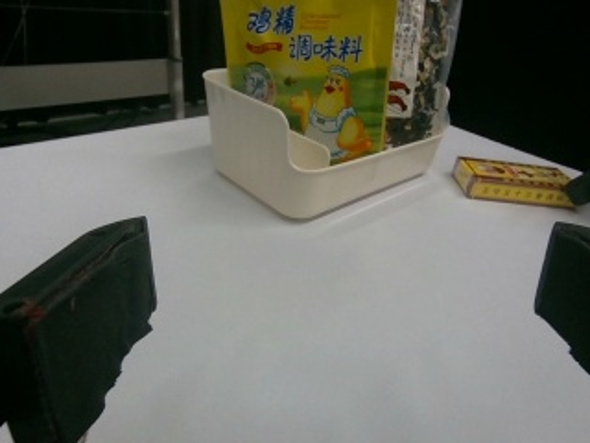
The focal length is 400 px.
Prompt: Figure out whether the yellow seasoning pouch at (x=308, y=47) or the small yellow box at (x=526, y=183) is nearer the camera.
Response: The yellow seasoning pouch.

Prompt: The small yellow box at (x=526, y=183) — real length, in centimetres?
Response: Approx. 10.9 cm.

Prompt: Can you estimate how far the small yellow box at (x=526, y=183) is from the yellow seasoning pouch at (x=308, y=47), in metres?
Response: Approx. 0.262 m.

